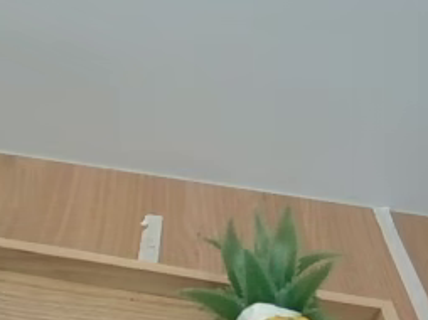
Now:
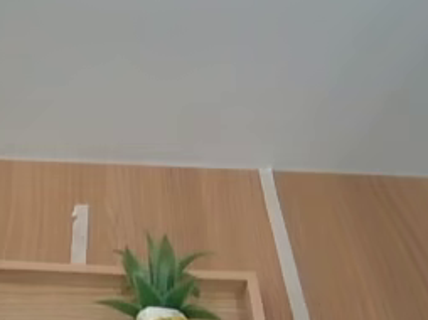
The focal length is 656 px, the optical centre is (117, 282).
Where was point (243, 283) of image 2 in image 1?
[374, 312]
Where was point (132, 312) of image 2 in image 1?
[229, 313]
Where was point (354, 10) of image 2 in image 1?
out of view
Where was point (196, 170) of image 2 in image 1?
[295, 200]
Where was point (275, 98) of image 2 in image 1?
[406, 113]
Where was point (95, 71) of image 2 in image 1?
[190, 55]
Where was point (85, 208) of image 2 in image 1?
[158, 218]
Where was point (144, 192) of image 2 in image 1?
[232, 212]
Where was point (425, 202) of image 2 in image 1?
out of view
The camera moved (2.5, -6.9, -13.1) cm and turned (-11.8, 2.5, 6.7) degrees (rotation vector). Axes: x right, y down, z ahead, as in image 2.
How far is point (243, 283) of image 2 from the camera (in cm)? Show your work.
Match in image 1: (374, 312)
Lens distortion: small
Without the rotation = (374, 312) rotated by (11.8, -2.5, -6.7) degrees = (339, 148)
Disparity in y = 148 - 283 = -135 px
Pixels from centre = 148 - 282 = -134 px
Depth = (focal length * move down - pixels from centre * move ahead) / disparity = (656 * (-6.9) - (-134) * (-13.1)) / (-135) = (-4526.4 - 1755.4) / (-135) = -6281.8 / (-135) = 46.5 cm
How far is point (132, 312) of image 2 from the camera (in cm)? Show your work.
Match in image 1: (229, 313)
Lens distortion: small
Without the rotation = (229, 313) rotated by (11.8, -2.5, -6.7) degrees = (196, 166)
Disparity in y = 166 - 312 = -146 px
Pixels from centre = 166 - 282 = -116 px
Depth = (focal length * move down - pixels from centre * move ahead) / disparity = (656 * (-6.9) - (-116) * (-13.1)) / (-146) = (-4526.4 - 1519.6) / (-146) = -6046 / (-146) = 41.4 cm
